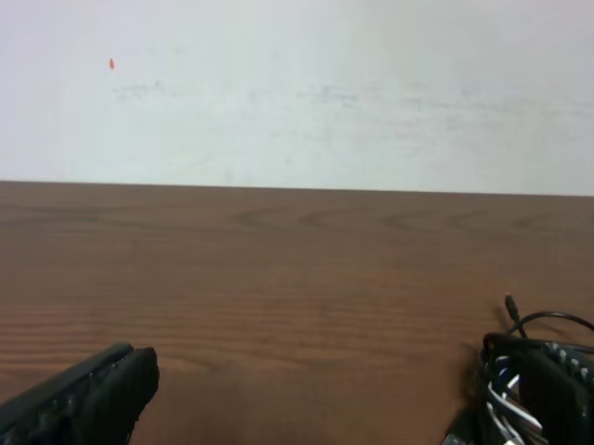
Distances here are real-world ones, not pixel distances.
distance from the spot at pixel (186,340) to the spot at pixel (523,173) is roughly 55.1 cm
Out of the spot at pixel (186,340) and the spot at pixel (134,146), the one further from the camera is the spot at pixel (134,146).
Seen from the camera, the spot at pixel (511,419) lies at a depth of 24.1 cm.
Ranking the spot at pixel (53,47) and the spot at pixel (523,173) by depth, the farther comes out as the spot at pixel (523,173).
The spot at pixel (29,372) has a depth from the camera of 31.3 cm.
Along the camera's viewing axis, the spot at pixel (555,413) is 7.8 cm out.
